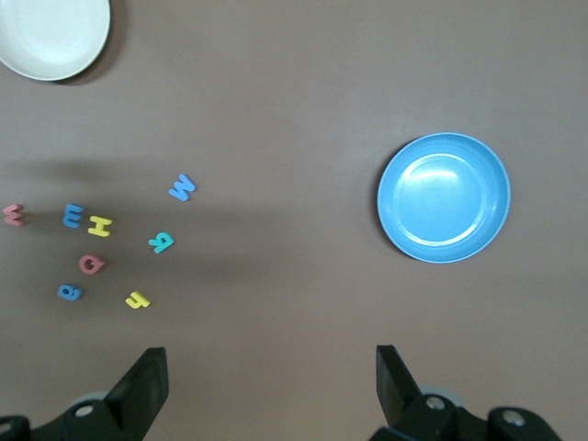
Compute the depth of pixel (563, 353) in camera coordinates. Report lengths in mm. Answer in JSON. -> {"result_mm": 582}
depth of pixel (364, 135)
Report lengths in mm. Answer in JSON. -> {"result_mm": 550}
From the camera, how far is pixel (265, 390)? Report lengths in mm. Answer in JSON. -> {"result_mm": 616}
